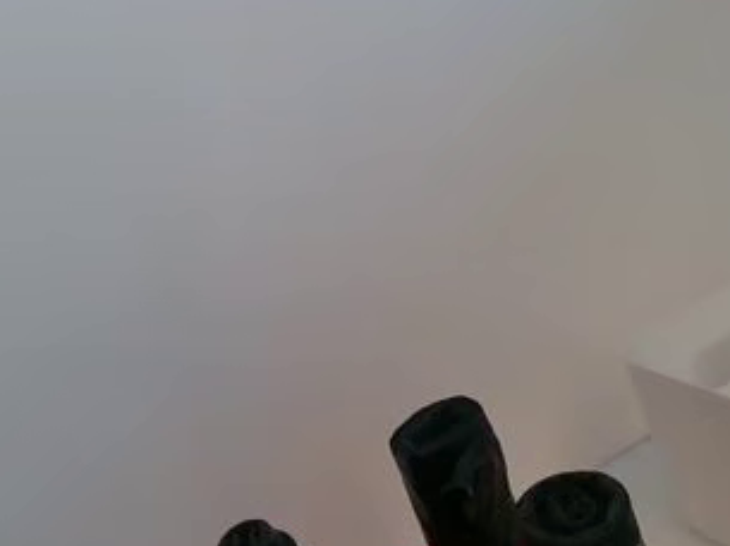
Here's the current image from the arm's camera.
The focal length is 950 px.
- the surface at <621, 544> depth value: 29.8cm
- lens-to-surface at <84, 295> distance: 48.4cm
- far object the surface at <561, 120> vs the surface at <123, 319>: The surface at <561, 120>
